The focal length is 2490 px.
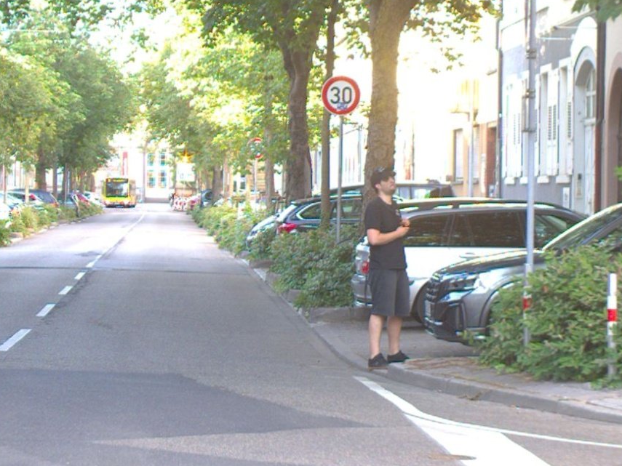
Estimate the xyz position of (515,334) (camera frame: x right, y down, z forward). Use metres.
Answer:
(1.73, 0.85, 21.18)

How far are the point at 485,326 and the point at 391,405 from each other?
12.8 feet

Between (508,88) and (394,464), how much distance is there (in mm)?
51779

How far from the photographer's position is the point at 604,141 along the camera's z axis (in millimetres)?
51520

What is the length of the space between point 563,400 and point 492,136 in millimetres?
47235

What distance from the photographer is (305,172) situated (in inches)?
2391

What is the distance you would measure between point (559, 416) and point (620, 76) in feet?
97.9

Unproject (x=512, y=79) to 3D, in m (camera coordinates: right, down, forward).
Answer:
(5.19, -3.93, 64.64)

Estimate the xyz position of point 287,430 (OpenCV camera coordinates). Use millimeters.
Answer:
(-159, 1329, 16865)

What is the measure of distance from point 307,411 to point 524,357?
3489 mm

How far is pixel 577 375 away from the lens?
20.0 m

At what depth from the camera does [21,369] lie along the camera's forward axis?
2172cm

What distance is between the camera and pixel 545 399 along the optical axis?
19396 millimetres

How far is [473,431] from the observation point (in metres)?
17.3

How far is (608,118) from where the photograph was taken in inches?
2026

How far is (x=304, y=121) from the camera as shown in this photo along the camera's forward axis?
6080cm

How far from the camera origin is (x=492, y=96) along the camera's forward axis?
6688cm
